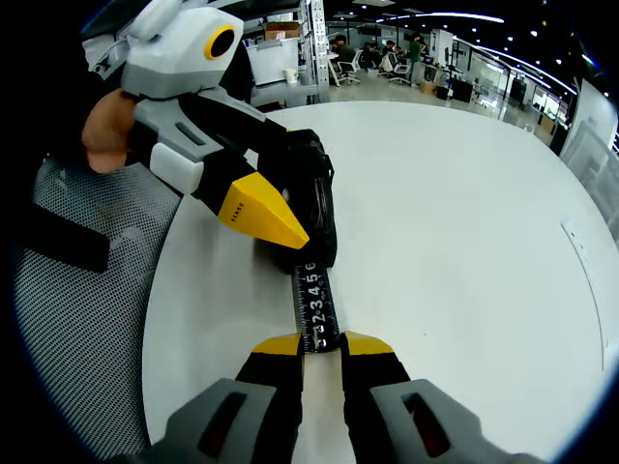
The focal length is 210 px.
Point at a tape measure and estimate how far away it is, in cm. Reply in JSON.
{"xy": [316, 319], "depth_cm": 12.0}
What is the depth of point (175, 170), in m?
0.084
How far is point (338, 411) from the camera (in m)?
0.093
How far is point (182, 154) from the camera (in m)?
0.082
